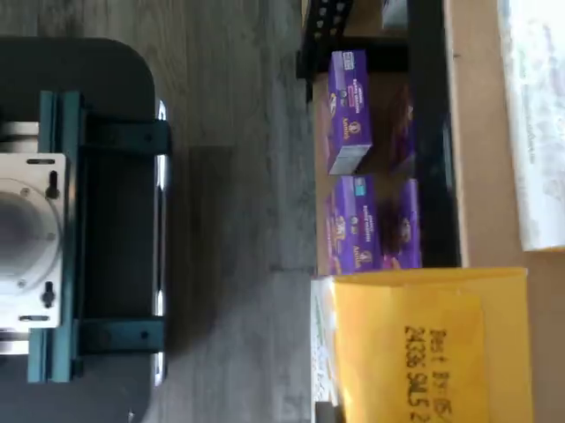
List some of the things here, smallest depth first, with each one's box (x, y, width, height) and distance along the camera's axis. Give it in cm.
- white plastic package: [499, 0, 66, 250], 25.6 cm
- black metal shelf rack: [297, 0, 164, 268], 33.3 cm
- purple box: [327, 175, 55, 100], 72.7 cm
- purple box: [327, 50, 46, 124], 74.9 cm
- purple box: [383, 179, 38, 90], 76.3 cm
- purple box: [389, 85, 27, 85], 85.9 cm

